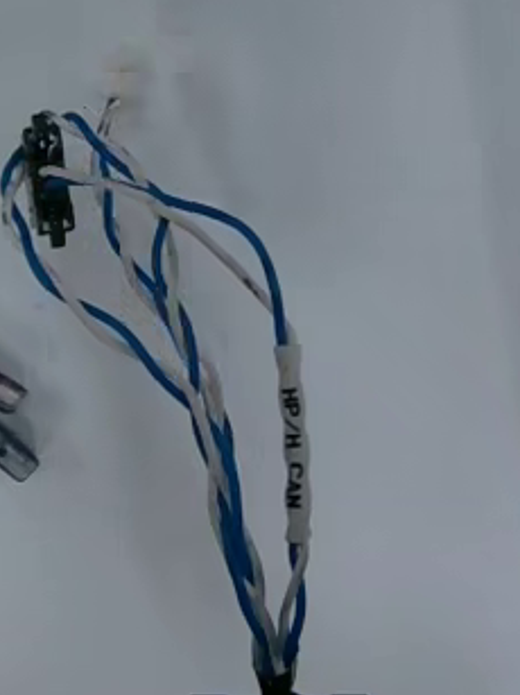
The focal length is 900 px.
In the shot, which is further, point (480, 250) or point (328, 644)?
point (328, 644)

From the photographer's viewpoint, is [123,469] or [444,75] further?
[123,469]

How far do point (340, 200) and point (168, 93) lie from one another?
1.21 inches

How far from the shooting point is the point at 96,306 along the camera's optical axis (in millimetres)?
144

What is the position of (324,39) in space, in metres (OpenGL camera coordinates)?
(0.010, 0.046, -0.130)

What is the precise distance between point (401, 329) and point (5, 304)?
6.4cm

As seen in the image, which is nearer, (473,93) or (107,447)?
(473,93)

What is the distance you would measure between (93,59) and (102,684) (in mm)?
112

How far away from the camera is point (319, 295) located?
143 millimetres

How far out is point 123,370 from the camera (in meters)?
0.15

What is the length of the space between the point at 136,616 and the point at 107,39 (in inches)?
3.93

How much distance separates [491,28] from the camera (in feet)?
0.42

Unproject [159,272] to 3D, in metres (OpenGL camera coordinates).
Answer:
(-0.016, 0.012, -0.142)

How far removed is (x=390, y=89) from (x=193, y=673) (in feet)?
0.36

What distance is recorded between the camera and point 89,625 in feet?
0.54

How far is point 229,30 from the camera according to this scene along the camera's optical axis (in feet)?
0.42

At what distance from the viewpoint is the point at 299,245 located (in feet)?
0.46

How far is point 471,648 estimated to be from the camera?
166 millimetres

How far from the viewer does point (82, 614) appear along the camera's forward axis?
16.4cm

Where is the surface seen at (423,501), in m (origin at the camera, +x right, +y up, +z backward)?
(0.028, -0.026, -0.156)
